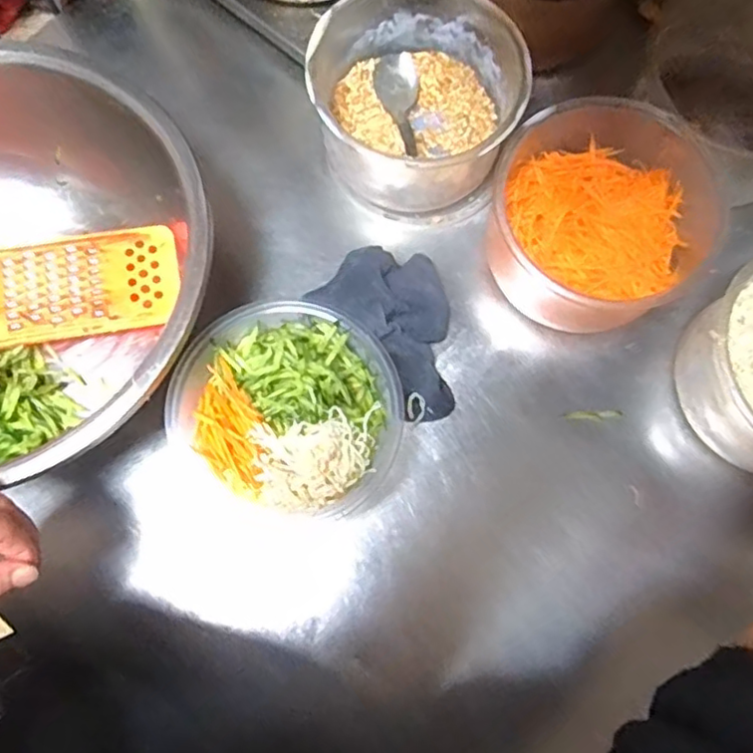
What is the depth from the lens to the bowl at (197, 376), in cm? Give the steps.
Edge pixels: (164, 412), (405, 412)
Actual span across the line of sight ≈ 18.4 cm
Span in the image = 405 - 164 = 241 px
Focal length ≈ 640 px
Distance = focal length * actual span / span in the image = 640 * 18.4 / 241 = 48.9 cm
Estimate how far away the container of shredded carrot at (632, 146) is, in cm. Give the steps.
Edge pixels: (489, 215), (729, 215)
Actual span across the line of sight ≈ 20.5 cm
Span in the image = 729 - 489 = 240 px
Distance = focal length * actual span / span in the image = 640 * 20.5 / 240 = 54.7 cm
